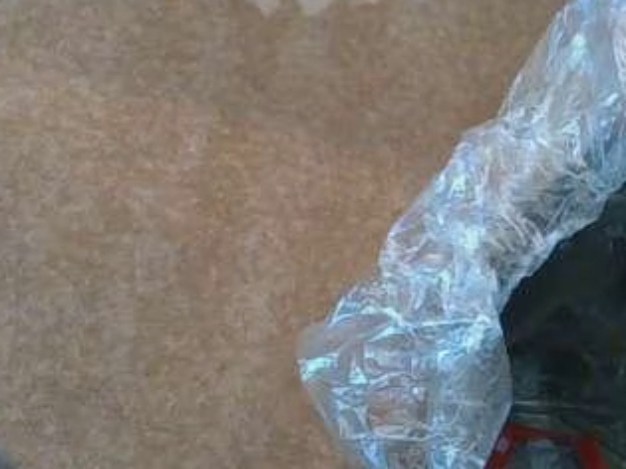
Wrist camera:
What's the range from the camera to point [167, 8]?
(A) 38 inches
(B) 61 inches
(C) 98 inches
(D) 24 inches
(D)
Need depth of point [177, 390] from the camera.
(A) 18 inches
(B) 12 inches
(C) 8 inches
(A)
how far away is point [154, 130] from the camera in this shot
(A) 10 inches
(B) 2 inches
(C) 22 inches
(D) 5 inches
(C)
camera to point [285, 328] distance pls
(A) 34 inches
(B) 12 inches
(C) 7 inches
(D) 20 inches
(D)
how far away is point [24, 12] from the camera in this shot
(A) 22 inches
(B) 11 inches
(A)
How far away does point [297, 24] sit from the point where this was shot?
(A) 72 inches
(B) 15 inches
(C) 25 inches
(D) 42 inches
(C)
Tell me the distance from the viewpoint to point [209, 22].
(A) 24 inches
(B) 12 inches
(A)
